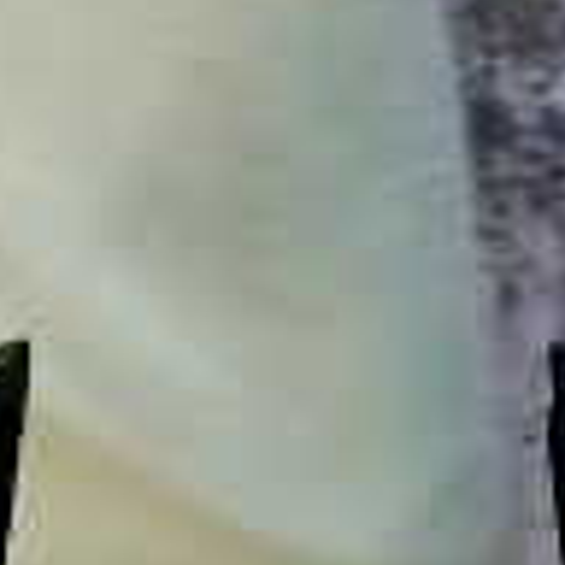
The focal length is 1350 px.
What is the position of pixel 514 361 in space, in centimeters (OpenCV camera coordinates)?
(3.3, 1.1, 19.2)

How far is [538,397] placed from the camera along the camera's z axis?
191 millimetres

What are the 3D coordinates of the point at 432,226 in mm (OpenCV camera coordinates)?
(21, -8, 192)

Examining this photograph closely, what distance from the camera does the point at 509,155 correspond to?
6.84 inches

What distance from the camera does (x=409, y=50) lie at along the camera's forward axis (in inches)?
7.03

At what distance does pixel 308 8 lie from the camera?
19.0 cm

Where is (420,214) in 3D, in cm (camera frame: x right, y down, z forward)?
(2.0, -1.0, 19.2)

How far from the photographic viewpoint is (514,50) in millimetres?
165

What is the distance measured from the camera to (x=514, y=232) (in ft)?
0.59

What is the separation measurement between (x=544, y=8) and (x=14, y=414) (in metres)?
0.08

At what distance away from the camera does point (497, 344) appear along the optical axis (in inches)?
7.59

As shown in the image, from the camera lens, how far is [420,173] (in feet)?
0.62

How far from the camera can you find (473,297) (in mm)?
192
